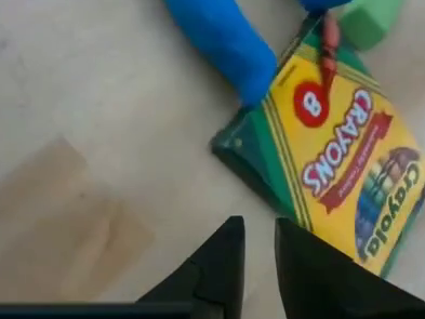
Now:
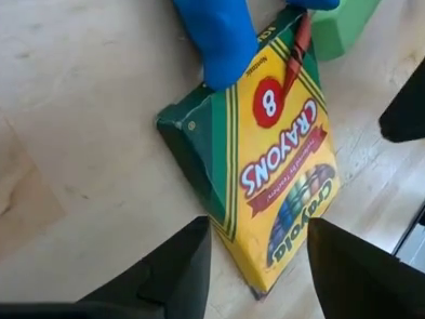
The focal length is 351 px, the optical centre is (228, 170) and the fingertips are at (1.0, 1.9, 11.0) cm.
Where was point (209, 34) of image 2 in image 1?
[228, 63]
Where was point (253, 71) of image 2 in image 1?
[285, 81]
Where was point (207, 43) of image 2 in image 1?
[230, 71]
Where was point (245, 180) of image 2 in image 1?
[308, 180]
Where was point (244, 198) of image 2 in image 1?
[313, 197]
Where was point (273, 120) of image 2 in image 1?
[321, 119]
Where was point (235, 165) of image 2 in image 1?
[292, 168]
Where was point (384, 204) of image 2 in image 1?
out of view
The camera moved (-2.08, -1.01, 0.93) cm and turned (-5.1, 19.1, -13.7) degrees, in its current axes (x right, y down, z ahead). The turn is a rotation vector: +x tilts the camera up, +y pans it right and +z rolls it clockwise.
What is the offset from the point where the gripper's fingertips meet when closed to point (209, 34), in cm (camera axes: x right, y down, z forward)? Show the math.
In image 1: (228, 63)
Lens distortion: small
Without the rotation = (228, 63) rotated by (5.1, -19.1, 13.7) degrees = (138, 11)
Shift in x = 138 - 209 = -71 px
Pixels from centre = 138 - 228 = -90 px
Depth = (focal length × move right - pixels from centre × move ahead) / shift = (351 × (-2.08) - (-90) × 0.93) / (-71) = (-730.08 - (-83.7)) / (-71) = -646.38 / (-71) = 9.1 cm
Right of the camera = (x - centre x) × depth / focal length = (209 - 228) × 9.1 / 351 = -0.5 cm
Down from the camera = (y - centre y) × depth / focal length = (34 - 170) × 9.1 / 351 = -3.5 cm
From the fingertips = (right, down, depth) - fingertips = (-0.5, -3.5, 9.1) - (1.0, 1.9, 11.0) = (-1.5, -5.4, -1.9) cm
Between the fingers? no
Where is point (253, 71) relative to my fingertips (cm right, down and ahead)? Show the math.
In image 1: (285, 81)
Lens distortion: small
Without the rotation = (285, 81) rotated by (5.1, -19.1, 13.7) degrees = (192, 50)
Shift in x = 192 - 253 = -61 px
Pixels from centre = 192 - 228 = -36 px
Depth = (focal length × move right - pixels from centre × move ahead) / shift = (351 × (-2.08) - (-36) × 0.93) / (-61) = (-730.08 - (-33.48)) / (-61) = -696.6 / (-61) = 11.4 cm
Right of the camera = (x - centre x) × depth / focal length = (253 - 228) × 11.4 / 351 = 0.8 cm
Down from the camera = (y - centre y) × depth / focal length = (71 - 170) × 11.4 / 351 = -3.2 cm
From the fingertips = (right, down, depth) - fingertips = (0.8, -3.2, 11.4) - (1.0, 1.9, 11.0) = (-0.2, -5.1, 0.4) cm
Between the fingers? no
